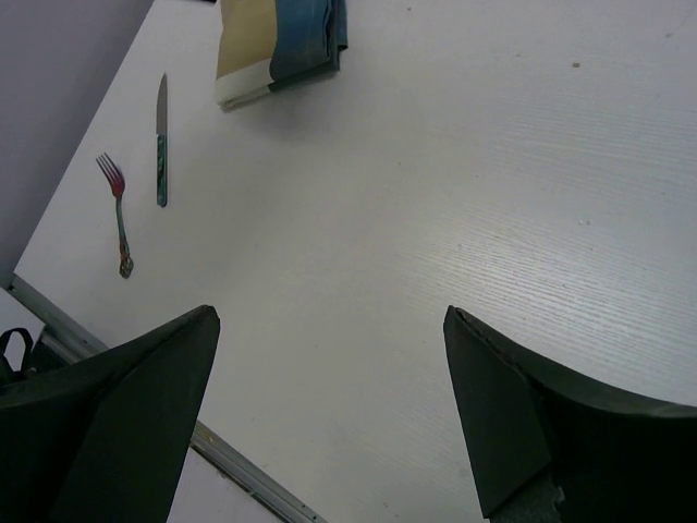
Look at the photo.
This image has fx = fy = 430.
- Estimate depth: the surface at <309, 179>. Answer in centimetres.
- The camera is 49.2 centimetres from the surface at <309, 179>.
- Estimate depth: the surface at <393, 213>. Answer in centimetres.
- The camera is 43.6 centimetres from the surface at <393, 213>.
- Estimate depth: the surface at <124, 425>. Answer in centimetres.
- The camera is 8.7 centimetres from the surface at <124, 425>.
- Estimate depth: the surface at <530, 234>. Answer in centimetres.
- The camera is 37.3 centimetres from the surface at <530, 234>.
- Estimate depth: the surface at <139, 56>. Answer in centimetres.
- The camera is 71.4 centimetres from the surface at <139, 56>.
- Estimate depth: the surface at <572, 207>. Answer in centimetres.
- The camera is 36.5 centimetres from the surface at <572, 207>.
